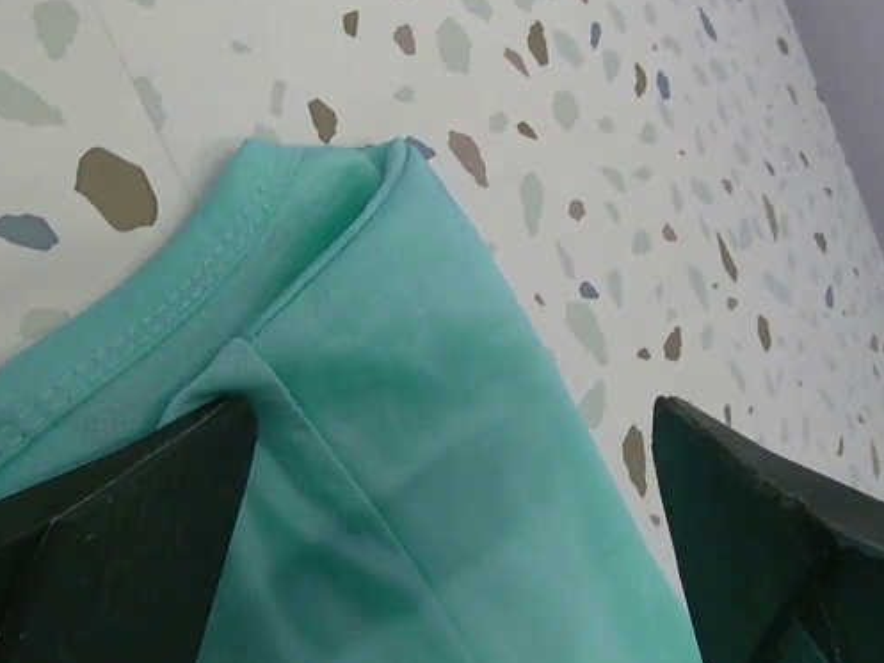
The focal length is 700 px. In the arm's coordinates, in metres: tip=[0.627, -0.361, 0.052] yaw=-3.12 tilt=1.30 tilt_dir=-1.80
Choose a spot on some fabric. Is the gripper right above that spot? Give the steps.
Fabric: pixel (436, 557)
Spot straight below the gripper: (379, 425)
Error right in the image ≈ 0.019 m
Error up in the image ≈ -0.030 m
Image right, in the arm's axes = (cos(yaw), sin(yaw)) = (cos(-3.12), sin(-3.12)) = (-1.000, -0.022)
Image up, in the arm's axes = (-sin(yaw), cos(yaw)) = (0.022, -1.000)
Move = error right × image right + error up × image up = 0.019 × (-1.000, -0.022) + (-0.030) × (0.022, -1.000) = (-0.020, 0.030) m
Target = tip + move = (0.627, -0.361) + (-0.020, 0.030) = (0.607, -0.331) m
Length of the move = √((-0.020)² + 0.030²) = 0.036 m
Lined up (within 0.02 m)? 0.036 ≥ 0.02, so no
